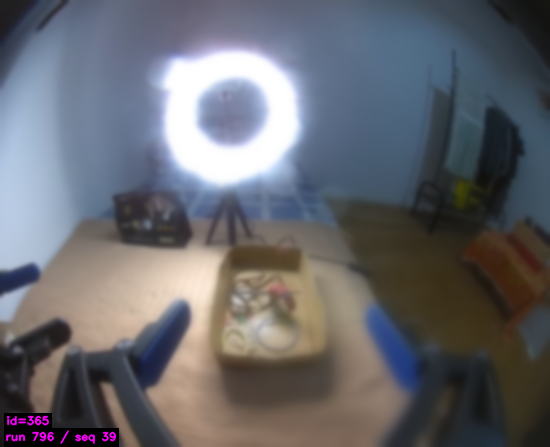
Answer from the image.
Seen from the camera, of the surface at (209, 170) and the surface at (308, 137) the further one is the surface at (308, 137).
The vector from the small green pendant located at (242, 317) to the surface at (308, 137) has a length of one thousand five hundred ninety-two millimetres.
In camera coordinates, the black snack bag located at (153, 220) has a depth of five hundred eleven millimetres.
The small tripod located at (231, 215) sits four hundred eighty-seven millimetres from the camera.
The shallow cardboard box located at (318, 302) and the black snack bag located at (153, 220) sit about four hundred seventy millimetres from each other.
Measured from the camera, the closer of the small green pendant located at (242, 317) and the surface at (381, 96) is the small green pendant located at (242, 317).
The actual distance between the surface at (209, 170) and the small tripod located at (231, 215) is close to one hundred eighteen millimetres.
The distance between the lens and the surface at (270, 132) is three hundred seventy-nine millimetres.
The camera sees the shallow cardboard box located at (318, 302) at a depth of three hundred fifty-one millimetres.
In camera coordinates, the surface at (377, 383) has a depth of two hundred sixty-three millimetres.
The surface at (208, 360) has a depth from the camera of two hundred ninety-two millimetres.
